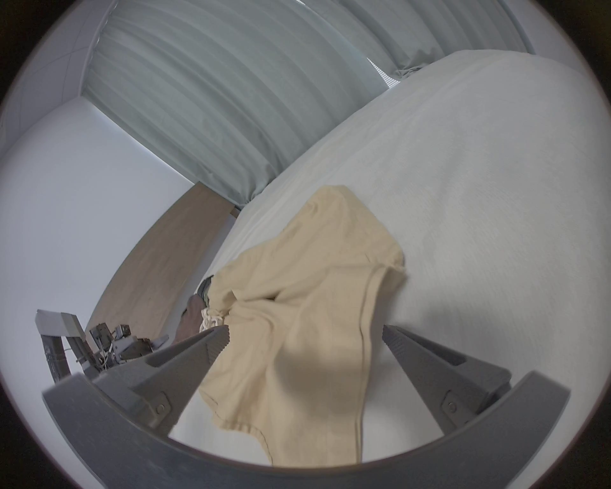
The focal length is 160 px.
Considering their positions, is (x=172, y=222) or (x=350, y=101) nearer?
(x=350, y=101)

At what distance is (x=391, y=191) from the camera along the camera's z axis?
20.2 centimetres

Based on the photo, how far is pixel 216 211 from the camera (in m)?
1.217

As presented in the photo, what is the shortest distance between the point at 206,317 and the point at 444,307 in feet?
1.463

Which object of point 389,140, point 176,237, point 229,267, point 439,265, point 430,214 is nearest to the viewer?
point 439,265

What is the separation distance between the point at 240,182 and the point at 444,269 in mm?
1380

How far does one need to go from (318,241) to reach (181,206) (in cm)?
127.5

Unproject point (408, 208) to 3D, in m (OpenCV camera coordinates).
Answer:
(0.117, -0.041, 0.165)

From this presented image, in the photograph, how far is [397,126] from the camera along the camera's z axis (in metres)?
0.297

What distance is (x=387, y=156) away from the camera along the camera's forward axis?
25.9 centimetres

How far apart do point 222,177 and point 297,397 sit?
1.444 metres

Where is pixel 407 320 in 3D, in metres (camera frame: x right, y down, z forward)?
(0.079, 0.058, 0.108)

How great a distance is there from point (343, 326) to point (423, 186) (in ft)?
0.597

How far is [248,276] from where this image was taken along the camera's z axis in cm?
27.0

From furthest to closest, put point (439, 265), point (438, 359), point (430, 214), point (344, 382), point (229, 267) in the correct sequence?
point (229, 267) → point (430, 214) → point (439, 265) → point (344, 382) → point (438, 359)

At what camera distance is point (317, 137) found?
0.938 meters

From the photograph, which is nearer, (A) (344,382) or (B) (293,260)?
(A) (344,382)

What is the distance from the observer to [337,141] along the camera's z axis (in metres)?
0.581

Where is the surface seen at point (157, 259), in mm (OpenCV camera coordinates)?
(-897, 90, 791)

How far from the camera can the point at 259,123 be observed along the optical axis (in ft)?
2.920

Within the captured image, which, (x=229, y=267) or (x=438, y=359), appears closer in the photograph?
(x=438, y=359)

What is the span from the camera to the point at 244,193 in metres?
1.286

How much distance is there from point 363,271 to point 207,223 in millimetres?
1302
